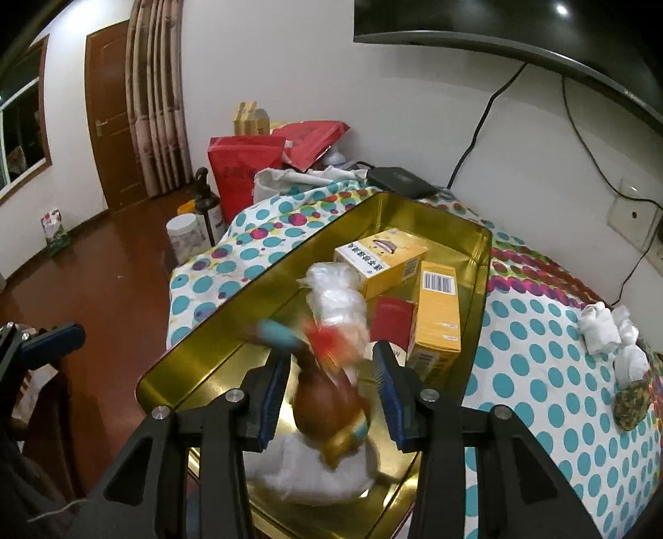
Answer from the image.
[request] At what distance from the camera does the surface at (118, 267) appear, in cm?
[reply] It's roughly 126.9 cm from the lens.
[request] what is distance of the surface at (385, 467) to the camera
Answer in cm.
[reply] It's about 12.9 cm away.
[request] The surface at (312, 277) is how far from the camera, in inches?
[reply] About 8.0 in from the camera.
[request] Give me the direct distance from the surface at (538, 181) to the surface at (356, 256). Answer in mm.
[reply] ~352 mm
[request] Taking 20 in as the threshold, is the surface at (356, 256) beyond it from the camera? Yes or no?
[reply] No
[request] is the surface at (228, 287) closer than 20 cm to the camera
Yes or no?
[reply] No
